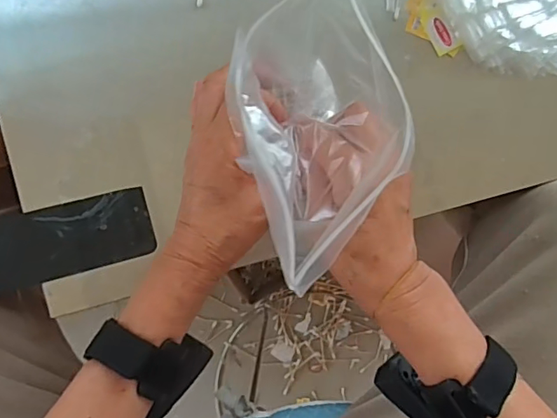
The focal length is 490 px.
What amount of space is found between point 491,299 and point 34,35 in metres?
0.459

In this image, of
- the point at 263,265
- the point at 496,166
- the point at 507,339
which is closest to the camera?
the point at 507,339

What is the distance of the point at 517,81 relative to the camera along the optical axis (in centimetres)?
43.2

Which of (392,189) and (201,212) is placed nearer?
(392,189)

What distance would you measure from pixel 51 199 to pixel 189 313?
197 mm

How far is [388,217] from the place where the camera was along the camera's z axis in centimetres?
29.6

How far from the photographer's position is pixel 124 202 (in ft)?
1.484

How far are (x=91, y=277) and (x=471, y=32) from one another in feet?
1.307

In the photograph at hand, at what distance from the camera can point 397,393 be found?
0.345m

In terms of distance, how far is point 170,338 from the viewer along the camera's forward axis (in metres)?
0.330

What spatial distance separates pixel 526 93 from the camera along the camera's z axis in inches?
17.05

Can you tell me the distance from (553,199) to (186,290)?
322mm

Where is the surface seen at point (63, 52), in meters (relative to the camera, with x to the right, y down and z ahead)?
(-0.186, -0.139, 0.447)

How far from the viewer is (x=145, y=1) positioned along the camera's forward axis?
1.442 ft

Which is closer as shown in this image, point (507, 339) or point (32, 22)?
point (507, 339)

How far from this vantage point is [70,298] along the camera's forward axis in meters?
0.462

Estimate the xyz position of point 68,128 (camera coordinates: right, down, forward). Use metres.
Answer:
(-0.182, -0.073, 0.453)

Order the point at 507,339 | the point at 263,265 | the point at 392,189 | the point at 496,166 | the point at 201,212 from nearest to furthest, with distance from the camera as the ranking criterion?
1. the point at 392,189
2. the point at 201,212
3. the point at 507,339
4. the point at 496,166
5. the point at 263,265

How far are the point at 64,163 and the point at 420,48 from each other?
335 millimetres

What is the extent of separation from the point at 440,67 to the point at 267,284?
0.568 m

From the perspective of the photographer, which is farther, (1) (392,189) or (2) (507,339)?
(2) (507,339)

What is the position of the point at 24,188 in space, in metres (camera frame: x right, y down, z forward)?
(-0.215, -0.020, 0.452)

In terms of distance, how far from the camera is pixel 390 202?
0.296m
